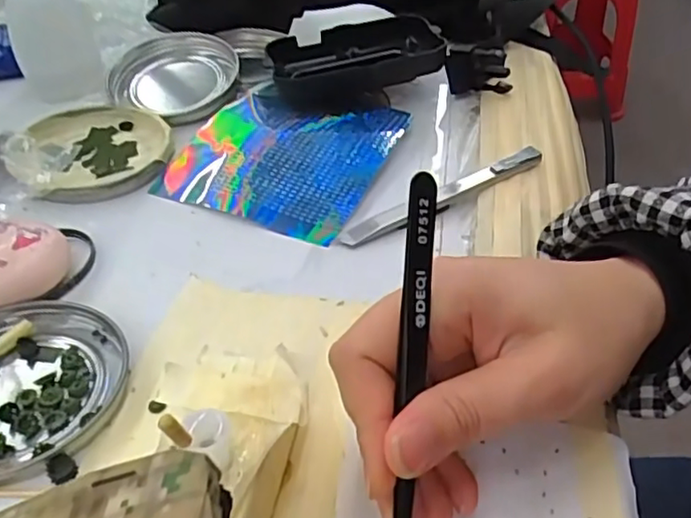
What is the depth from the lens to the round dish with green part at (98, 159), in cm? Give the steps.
Edge pixels: (5, 166), (171, 137)
Actual size parallel to the image plane ≈ 9.3 cm
Apparent size = √((171 − 5)² + (166 − 137)²) = 169 px
Focal length ≈ 630 px
Depth = focal length × actual size / apparent size = 630 × 9.3 / 169 = 34.7 cm
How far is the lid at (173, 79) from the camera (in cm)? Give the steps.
Edge pixels: (107, 79), (237, 79)
Actual size parallel to the image plane ≈ 8.1 cm
Apparent size = 237 − 107 = 130 px
Depth = focal length × actual size / apparent size = 630 × 8.1 / 130 = 39.3 cm
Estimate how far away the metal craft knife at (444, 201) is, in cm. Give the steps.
Edge pixels: (339, 244), (541, 154)
Actual size parallel to the image plane ≈ 11.9 cm
Apparent size = √((541 − 339)² + (244 − 154)²) = 221 px
Depth = focal length × actual size / apparent size = 630 × 11.9 / 221 = 33.9 cm
